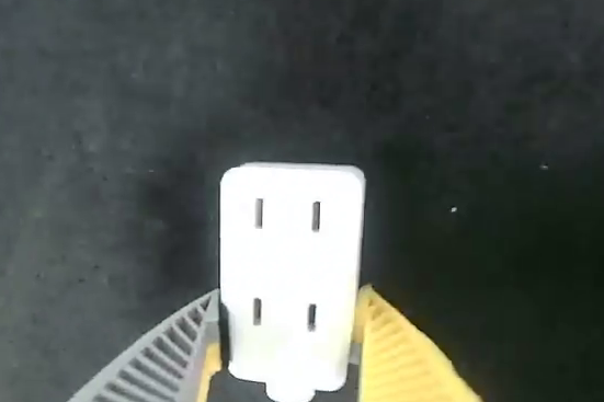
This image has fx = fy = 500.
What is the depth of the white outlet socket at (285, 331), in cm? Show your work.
True size ≈ 2.7 cm
Edges: (228, 330), (351, 334)
Size in pixels = √((351 - 228)² + (334 - 330)²) = 123 px
Distance = focal length × true size / size in pixels = 500 × 2.7 / 123 = 11.0 cm
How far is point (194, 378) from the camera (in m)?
0.10
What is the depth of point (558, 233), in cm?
10.8
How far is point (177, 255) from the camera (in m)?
0.14
